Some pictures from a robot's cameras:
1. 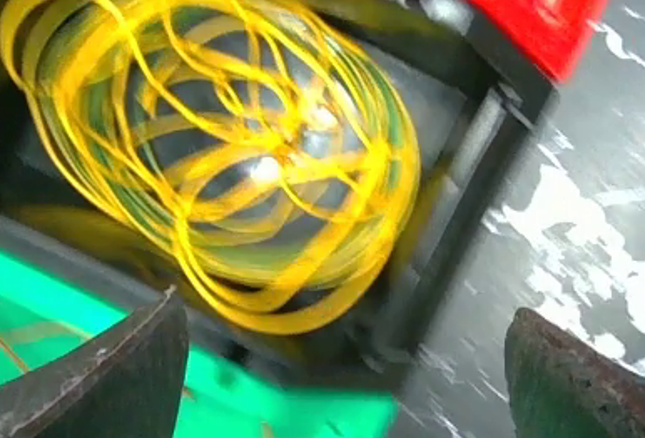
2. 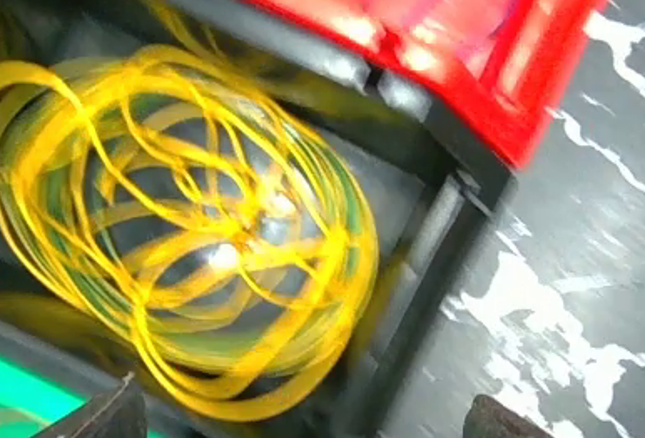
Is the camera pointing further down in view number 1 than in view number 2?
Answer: Yes
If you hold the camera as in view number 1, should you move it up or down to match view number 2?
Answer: Up
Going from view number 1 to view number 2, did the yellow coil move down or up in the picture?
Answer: Down
